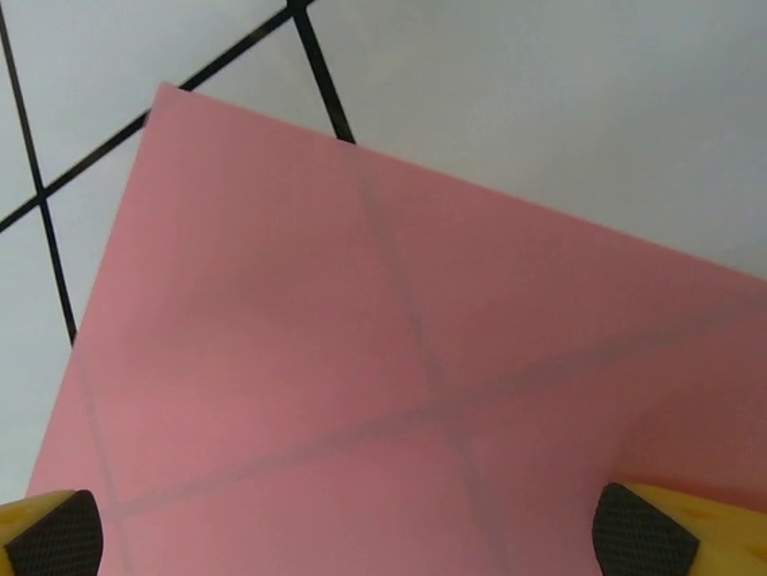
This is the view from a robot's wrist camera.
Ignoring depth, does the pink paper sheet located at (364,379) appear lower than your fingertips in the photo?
no
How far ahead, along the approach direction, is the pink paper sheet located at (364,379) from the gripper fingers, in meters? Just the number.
0.031
